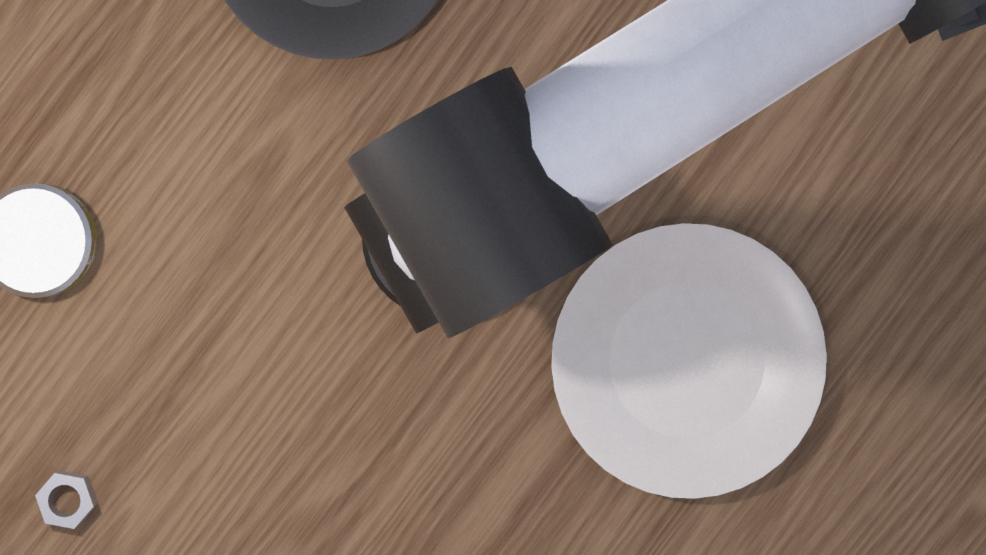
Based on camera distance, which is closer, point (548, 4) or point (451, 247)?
point (451, 247)

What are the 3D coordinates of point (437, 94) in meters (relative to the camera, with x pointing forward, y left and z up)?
(1.733, 0.042, 0.139)

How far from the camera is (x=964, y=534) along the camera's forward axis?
1.741m

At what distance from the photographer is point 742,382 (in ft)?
5.689

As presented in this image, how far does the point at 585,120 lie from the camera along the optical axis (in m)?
1.081

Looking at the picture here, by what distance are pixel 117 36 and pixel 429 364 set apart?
34.3cm

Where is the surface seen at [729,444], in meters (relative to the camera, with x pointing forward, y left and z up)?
(1.730, -0.178, -0.126)

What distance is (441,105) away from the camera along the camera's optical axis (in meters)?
1.060

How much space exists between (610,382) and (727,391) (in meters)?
0.089

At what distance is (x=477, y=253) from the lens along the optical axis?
3.487 ft

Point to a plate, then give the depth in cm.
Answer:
(689, 360), 173.4 cm

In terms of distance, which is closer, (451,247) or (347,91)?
(451,247)

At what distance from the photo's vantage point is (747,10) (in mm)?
1097

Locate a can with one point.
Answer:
(44, 240)

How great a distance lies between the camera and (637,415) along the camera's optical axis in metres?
1.734

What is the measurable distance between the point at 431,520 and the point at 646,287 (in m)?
0.241

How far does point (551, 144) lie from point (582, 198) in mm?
31

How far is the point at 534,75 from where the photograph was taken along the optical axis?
1.734 meters
